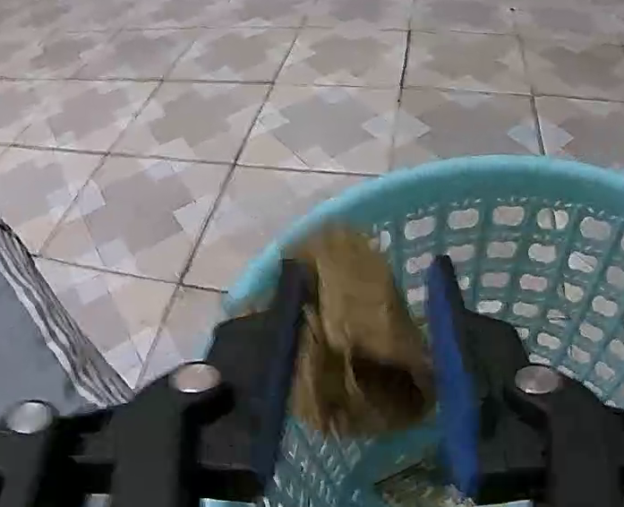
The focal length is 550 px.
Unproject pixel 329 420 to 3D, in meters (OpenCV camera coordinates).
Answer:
(0.003, 0.041, 0.131)

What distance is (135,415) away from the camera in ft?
0.24

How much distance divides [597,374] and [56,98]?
1389mm

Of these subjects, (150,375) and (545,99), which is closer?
(150,375)

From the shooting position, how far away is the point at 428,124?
1088 mm

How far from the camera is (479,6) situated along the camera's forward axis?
1.45m

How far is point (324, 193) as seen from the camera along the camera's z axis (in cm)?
98.1

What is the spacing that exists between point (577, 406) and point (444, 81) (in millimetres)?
1219

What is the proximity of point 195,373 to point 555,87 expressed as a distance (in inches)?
49.92

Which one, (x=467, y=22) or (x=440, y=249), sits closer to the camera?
(x=440, y=249)

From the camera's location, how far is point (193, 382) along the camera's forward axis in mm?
80

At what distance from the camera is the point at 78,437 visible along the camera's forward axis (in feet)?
0.25

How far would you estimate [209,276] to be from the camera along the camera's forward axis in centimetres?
87.7

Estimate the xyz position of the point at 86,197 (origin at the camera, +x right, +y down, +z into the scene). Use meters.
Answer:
(-0.448, -0.094, 1.032)

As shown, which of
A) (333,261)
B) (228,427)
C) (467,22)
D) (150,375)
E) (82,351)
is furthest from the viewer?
(467,22)

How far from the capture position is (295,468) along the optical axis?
0.26 meters

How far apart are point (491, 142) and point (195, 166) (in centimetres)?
58.4

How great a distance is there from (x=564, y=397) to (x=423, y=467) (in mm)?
332

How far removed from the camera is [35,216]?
1004 mm

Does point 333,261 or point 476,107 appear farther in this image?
point 476,107

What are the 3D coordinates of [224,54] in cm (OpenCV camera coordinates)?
(-23.7, -51.2, 137.0)

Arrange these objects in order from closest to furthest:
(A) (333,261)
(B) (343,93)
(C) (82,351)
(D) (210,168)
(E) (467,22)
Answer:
(A) (333,261) < (C) (82,351) < (D) (210,168) < (B) (343,93) < (E) (467,22)

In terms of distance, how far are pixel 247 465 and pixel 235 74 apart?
131.8cm
